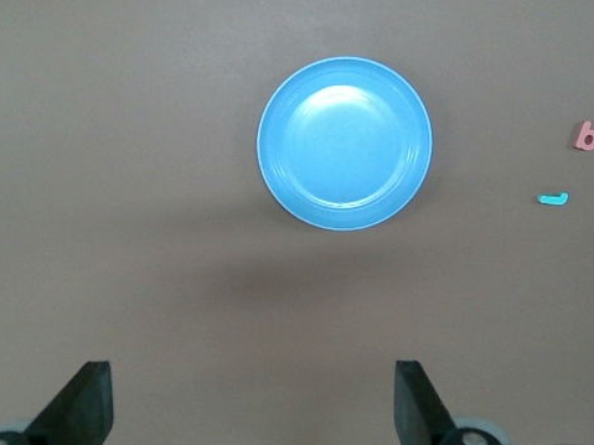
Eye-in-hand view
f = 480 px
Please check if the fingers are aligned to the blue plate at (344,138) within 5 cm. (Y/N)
N
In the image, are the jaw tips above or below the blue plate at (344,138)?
below
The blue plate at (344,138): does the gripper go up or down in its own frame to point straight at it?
up
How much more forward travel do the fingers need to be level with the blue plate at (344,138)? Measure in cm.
40.4 cm
